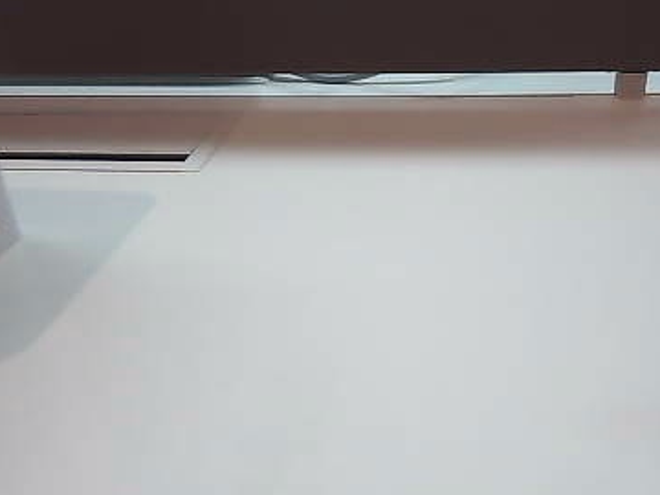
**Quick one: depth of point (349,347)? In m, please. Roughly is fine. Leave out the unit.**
0.38

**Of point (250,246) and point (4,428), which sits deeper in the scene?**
point (250,246)

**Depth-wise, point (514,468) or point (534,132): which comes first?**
point (514,468)

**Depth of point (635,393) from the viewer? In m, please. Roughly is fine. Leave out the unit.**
0.34

